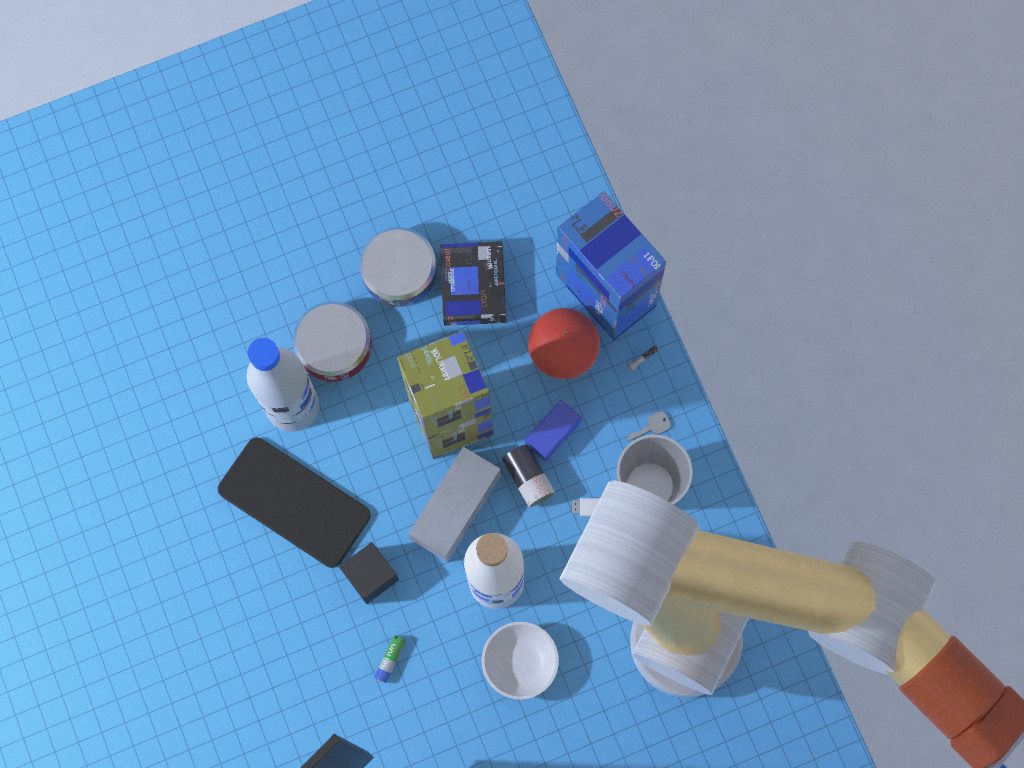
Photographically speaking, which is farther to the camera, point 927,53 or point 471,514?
point 927,53

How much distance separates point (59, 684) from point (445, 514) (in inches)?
17.81

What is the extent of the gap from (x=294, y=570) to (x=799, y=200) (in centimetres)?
121.3

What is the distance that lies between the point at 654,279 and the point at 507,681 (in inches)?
17.91

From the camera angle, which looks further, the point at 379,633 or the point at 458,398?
the point at 379,633

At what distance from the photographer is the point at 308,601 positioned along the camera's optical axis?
2.012 metres

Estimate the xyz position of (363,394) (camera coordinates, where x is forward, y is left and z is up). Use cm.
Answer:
(206.6, 16.5, -1.2)

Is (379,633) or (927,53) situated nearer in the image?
(379,633)

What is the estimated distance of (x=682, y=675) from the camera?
1851 millimetres

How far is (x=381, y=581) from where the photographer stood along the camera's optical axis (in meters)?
1.971

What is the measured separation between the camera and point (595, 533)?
63.65 inches

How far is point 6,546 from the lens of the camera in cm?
203.0

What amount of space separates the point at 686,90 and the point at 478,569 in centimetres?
130.9

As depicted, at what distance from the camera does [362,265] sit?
6.777 ft

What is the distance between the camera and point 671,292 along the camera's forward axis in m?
2.862

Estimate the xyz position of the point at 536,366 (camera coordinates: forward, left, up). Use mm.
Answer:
(2038, -27, 19)

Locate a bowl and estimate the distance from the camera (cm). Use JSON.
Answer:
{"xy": [520, 660], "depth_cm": 199.0}

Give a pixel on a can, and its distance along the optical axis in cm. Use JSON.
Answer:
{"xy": [332, 341], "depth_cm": 204.5}

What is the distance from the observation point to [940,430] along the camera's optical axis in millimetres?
2805
